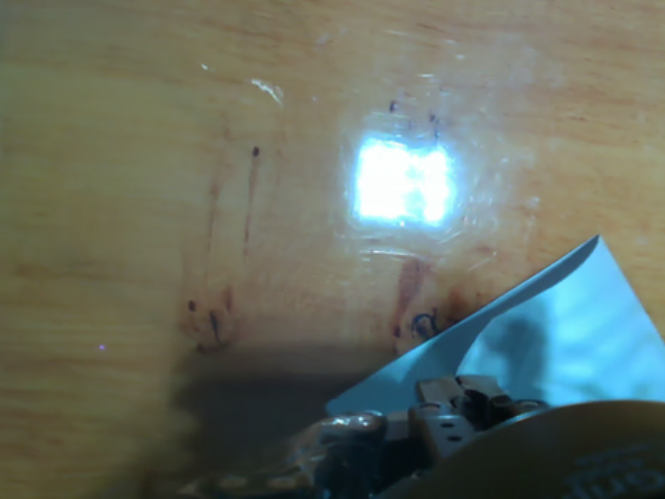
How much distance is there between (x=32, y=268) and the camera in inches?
11.22

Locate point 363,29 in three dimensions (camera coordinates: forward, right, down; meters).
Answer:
(0.289, 0.014, -0.101)

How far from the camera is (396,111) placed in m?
0.288

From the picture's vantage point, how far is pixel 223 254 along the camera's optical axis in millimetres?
286

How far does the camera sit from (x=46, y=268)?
11.22 inches

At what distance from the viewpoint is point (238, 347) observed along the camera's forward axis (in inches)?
11.23

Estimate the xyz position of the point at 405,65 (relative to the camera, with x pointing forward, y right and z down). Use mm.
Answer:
(288, 33, -84)

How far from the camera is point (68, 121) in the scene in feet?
0.940

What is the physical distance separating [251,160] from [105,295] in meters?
0.089

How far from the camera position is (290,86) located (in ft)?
0.945

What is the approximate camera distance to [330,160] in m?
0.287

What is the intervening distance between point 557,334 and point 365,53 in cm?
15.5

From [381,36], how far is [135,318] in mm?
170

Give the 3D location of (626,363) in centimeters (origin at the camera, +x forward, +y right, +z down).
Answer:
(28.1, 13.3, 5.2)

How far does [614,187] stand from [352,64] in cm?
13.3

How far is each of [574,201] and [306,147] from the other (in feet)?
0.412

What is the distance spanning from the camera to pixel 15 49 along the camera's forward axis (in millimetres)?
287

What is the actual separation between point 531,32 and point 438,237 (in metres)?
0.104
